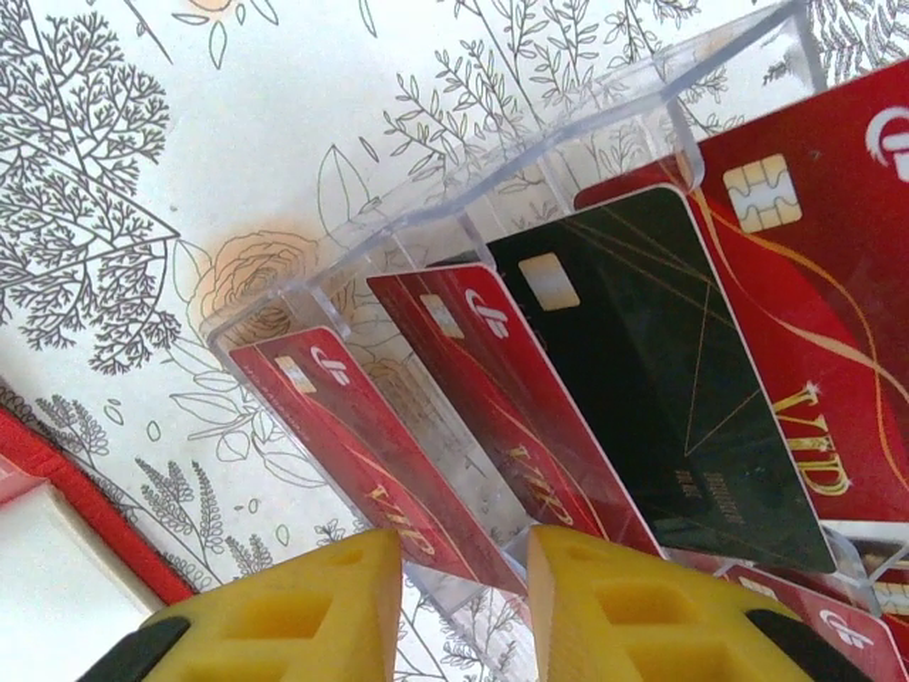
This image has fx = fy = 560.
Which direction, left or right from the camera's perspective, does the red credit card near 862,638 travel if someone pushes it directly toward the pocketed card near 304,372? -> Left
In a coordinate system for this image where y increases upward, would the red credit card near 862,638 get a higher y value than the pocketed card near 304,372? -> No
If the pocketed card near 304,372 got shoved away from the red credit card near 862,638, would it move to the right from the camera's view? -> No
